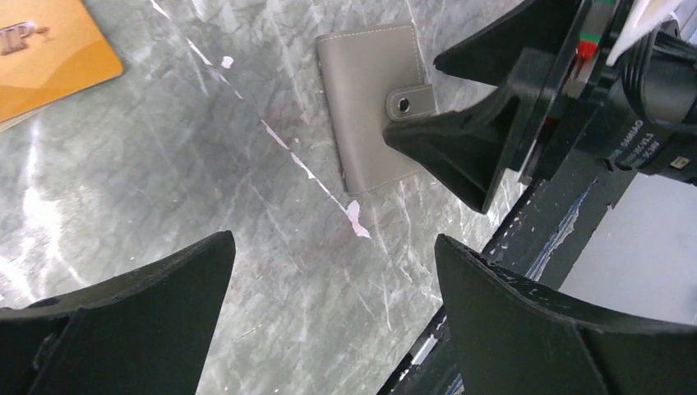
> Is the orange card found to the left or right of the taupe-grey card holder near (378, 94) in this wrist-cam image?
left
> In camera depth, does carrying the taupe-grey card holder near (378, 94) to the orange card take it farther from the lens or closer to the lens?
closer
